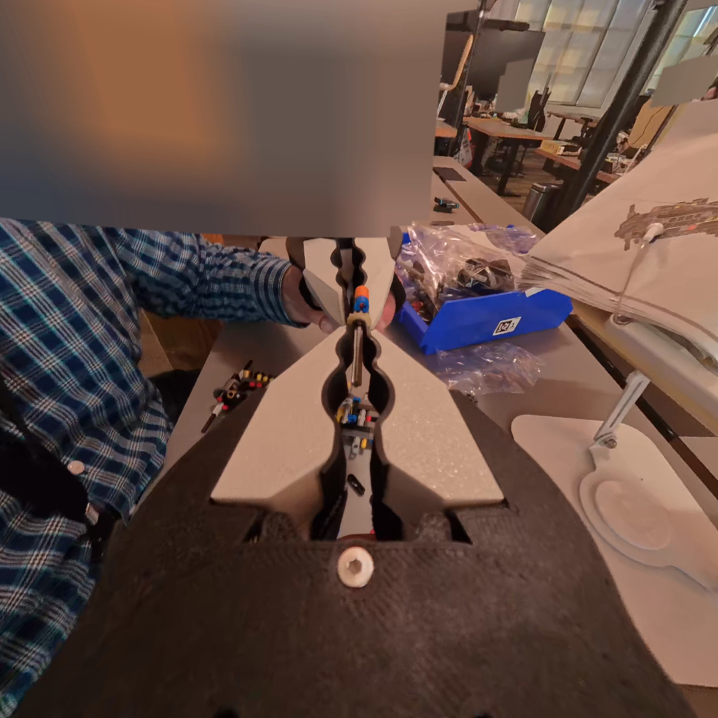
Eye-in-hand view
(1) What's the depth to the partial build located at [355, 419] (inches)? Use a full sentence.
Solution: The camera is separated from the partial build located at [355, 419] by 13.2 in.
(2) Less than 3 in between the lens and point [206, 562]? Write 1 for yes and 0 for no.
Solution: 1
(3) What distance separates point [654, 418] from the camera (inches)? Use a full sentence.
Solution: In camera coordinates, point [654, 418] has a depth of 15.5 in.
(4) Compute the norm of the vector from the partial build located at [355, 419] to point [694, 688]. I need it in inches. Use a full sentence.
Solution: The direct distance between the partial build located at [355, 419] and point [694, 688] works out to 12.4 in.
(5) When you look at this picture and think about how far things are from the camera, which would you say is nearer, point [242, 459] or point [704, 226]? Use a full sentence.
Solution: Of the two, point [242, 459] and point [704, 226], the one nearest the camera is point [242, 459].
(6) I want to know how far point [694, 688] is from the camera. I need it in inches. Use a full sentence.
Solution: From where the picture was taken, point [694, 688] is about 8.4 in away.
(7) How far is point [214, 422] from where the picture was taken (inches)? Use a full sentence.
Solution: Point [214, 422] sits 13.5 in from the camera.
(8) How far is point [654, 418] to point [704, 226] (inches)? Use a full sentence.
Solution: Taking depth into account, point [654, 418] and point [704, 226] are 11.0 in apart.
